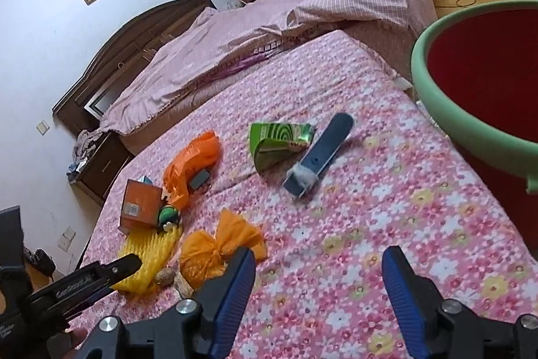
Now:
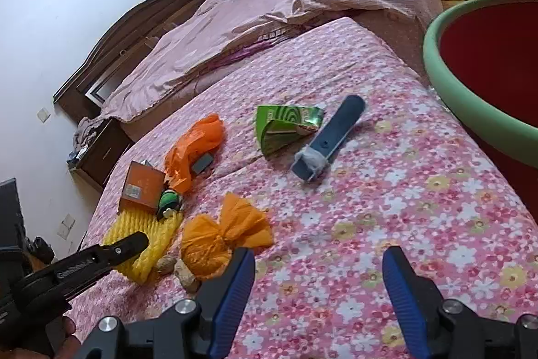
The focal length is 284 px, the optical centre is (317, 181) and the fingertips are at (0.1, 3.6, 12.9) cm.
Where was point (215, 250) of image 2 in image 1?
[212, 264]
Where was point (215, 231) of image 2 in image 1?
[212, 246]
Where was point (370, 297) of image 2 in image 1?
[357, 308]
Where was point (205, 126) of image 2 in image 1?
[201, 143]
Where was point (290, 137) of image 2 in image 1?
[282, 154]
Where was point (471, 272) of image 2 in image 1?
[452, 283]
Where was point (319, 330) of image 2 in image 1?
[310, 339]
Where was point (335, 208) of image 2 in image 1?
[325, 223]
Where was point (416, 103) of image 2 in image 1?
[403, 118]
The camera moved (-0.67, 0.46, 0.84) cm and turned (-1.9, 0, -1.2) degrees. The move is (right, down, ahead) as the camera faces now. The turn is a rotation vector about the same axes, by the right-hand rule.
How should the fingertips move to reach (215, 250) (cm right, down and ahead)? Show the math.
In image 1: (212, 264)
Lens distortion: too large to triangulate
Depth by eye ≈ 18.0 cm
Right of the camera ≈ -6.9 cm
Down from the camera ≈ 4.7 cm
Offset = (right, down, depth) - fingertips = (-6.9, 4.7, 18.0) - (0.1, 3.6, 12.9) = (-7.0, 1.1, 5.1) cm
Is that point where the fingertips would close? no
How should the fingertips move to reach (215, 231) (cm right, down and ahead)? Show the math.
In image 1: (212, 246)
Lens distortion: small
Without the rotation = (212, 246) rotated by (1.9, 0, 1.2) degrees = (211, 234)
Parallax in x = 211 - 215 = -4 px, too small to triangulate
Depth by eye ≈ 18.9 cm
Right of the camera ≈ -7.2 cm
Down from the camera ≈ 3.6 cm
Offset = (right, down, depth) - fingertips = (-7.2, 3.6, 18.9) - (0.1, 3.6, 12.9) = (-7.3, 0.0, 6.0) cm
Is that point where the fingertips would close? no
